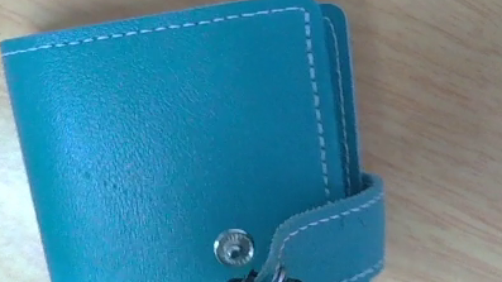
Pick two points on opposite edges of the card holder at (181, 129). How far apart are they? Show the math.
Actual span ≈ 7.8 cm
Opposite edges: (42, 241), (378, 177)
Apparent span = sqrt((378 - 42)^2 + (241 - 177)^2) = 342 px
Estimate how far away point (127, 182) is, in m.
0.104
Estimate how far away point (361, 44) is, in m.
0.122
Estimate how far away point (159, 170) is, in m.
0.104
